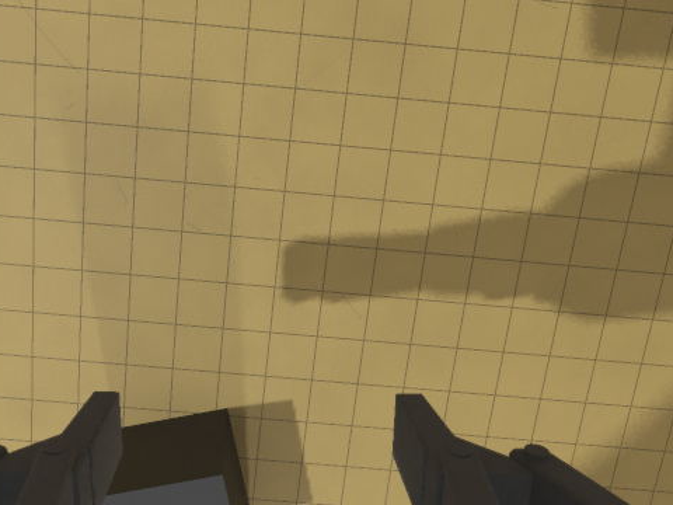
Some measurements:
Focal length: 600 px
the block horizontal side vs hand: left
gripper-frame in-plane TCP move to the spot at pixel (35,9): left 8.2 centimetres, then up 11.2 centimetres
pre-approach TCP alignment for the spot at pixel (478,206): right 8.8 centimetres, then up 3.9 centimetres
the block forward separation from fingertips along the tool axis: 6.0 centimetres
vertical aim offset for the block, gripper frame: down 5.1 centimetres
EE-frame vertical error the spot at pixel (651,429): down 5.9 centimetres
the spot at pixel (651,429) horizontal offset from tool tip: right 17.1 centimetres
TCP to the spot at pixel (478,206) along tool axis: 10.1 centimetres
